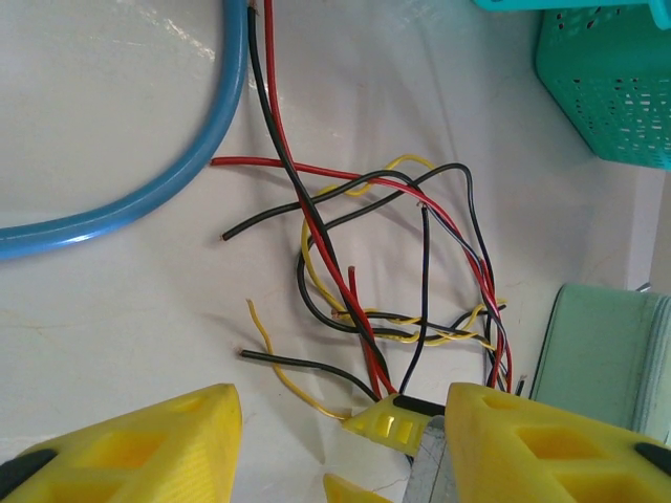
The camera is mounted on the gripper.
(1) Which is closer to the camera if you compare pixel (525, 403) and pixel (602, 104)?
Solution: Pixel (525, 403)
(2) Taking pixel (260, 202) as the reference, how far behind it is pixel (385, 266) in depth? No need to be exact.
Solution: 56 mm
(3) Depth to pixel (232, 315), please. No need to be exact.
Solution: 174 mm
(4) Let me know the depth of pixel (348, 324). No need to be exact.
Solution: 217 mm
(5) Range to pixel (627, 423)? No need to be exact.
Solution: 324 mm
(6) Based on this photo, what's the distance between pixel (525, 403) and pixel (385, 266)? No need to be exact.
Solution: 158 mm
